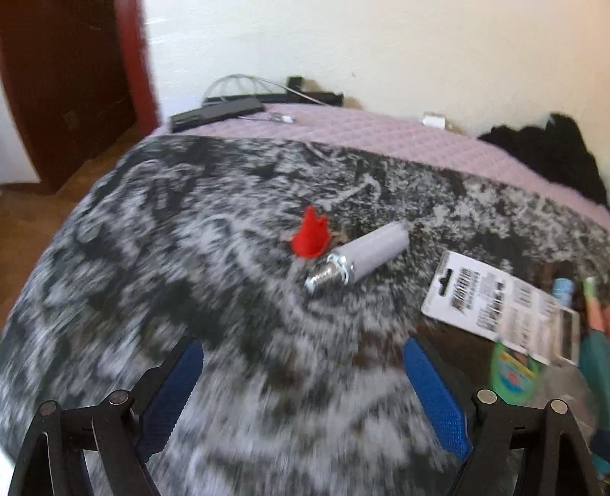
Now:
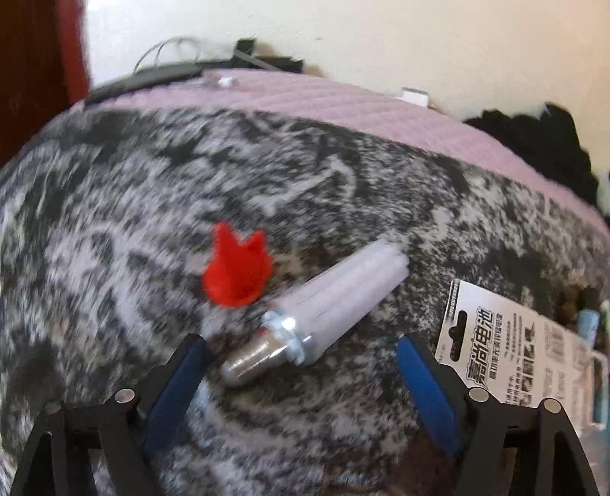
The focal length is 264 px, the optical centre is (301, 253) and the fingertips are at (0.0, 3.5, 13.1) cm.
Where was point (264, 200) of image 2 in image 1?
[323, 201]
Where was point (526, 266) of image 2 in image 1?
[509, 246]
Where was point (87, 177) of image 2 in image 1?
[198, 185]
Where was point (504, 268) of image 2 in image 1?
[488, 245]
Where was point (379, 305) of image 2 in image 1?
[393, 260]
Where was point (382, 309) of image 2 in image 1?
[395, 263]
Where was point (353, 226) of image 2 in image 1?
[378, 217]
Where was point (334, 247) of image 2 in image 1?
[367, 228]
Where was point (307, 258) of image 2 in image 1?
[350, 234]
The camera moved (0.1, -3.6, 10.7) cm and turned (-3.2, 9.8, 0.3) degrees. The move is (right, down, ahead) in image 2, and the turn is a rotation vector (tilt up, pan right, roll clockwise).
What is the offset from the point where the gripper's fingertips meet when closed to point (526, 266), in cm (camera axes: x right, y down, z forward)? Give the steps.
Match in image 1: (509, 246)
Lens distortion: large, but it has little effect on this depth
With the camera's turn undone = (509, 246) rotated by (3.2, -9.8, -0.3) degrees = (444, 232)
Parallax in x = 444 − 526 = -82 px
Pixels from centre = 444 − 301 = 143 px
Depth = (focal length × move right − pixels from centre × move ahead) / parallax = (264 × 0.1 − 143 × 10.7) / (-82) = (26.4 − 1530.1) / (-82) = -1503.7 / (-82) = 18.3 cm
Right of the camera ≈ 21.5 cm
Down from the camera ≈ 1.2 cm
From the fingertips = (right, down, depth) − fingertips = (21.5, 1.2, 18.3) − (0.0, 3.5, 13.1) = (21.5, -2.3, 5.2) cm
Between the fingers? no
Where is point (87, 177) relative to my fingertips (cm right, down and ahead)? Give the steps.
Match in image 1: (198, 185)
Lens distortion: too large to triangulate
Estimated depth ≈ 15.7 cm
Right of the camera ≈ -17.5 cm
Down from the camera ≈ -6.2 cm
From the fingertips = (right, down, depth) − fingertips = (-17.5, -6.2, 15.7) − (0.0, 3.5, 13.1) = (-17.5, -9.7, 2.6) cm
Between the fingers? no
